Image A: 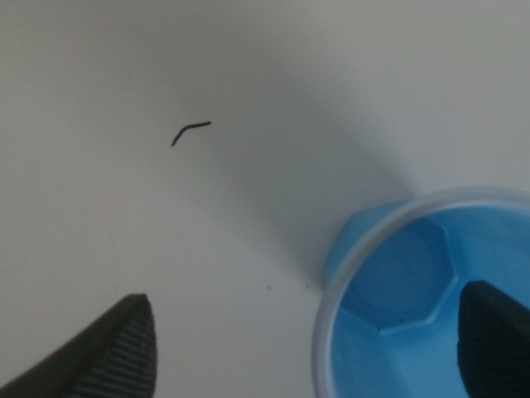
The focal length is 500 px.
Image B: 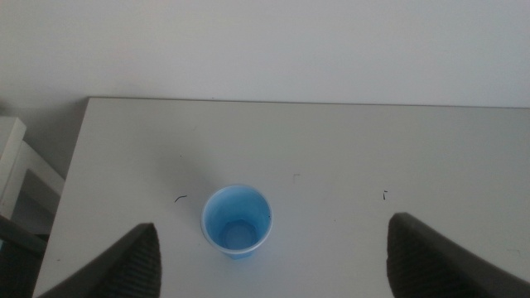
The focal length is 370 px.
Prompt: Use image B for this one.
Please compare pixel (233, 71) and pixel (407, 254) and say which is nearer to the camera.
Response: Pixel (407, 254) is in front.

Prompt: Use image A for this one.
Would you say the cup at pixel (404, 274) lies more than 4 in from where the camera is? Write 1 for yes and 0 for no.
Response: 1

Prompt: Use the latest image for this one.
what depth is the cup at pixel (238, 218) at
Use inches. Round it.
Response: The cup at pixel (238, 218) sits about 18 in away.

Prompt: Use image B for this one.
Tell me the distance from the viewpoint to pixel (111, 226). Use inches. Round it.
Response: That's 18 in.

